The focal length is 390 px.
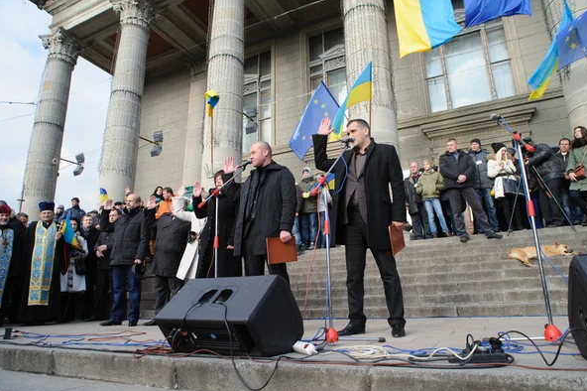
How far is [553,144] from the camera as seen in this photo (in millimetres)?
12466

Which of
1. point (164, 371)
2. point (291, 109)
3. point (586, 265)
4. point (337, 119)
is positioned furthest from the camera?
point (291, 109)

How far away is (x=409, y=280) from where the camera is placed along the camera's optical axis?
20.7ft

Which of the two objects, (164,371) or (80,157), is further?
(80,157)

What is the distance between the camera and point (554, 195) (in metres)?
7.49

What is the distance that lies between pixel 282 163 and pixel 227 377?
578 inches

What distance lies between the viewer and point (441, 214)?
8328 mm

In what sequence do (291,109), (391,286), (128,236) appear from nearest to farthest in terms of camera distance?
(391,286) → (128,236) → (291,109)

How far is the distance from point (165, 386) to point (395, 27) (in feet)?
53.9

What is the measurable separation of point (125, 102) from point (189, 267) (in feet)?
34.4

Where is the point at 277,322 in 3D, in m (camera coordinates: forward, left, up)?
(2.68, 0.11, -0.87)

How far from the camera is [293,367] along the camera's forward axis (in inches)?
90.1

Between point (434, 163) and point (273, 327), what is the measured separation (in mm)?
12541

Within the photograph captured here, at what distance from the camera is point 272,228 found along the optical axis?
14.4ft

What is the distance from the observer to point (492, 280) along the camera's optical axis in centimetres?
559

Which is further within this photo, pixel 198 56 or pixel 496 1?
pixel 198 56

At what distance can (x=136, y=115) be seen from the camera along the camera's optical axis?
48.3 ft

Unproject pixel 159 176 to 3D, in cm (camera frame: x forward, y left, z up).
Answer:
(1971, 677, 97)

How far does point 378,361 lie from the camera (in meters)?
2.27

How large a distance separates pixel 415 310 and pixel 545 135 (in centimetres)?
1034

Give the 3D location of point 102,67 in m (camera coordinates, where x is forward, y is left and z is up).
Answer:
(21.57, 10.52, 7.02)

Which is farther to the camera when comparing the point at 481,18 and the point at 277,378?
the point at 481,18

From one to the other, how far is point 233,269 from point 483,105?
39.2 feet
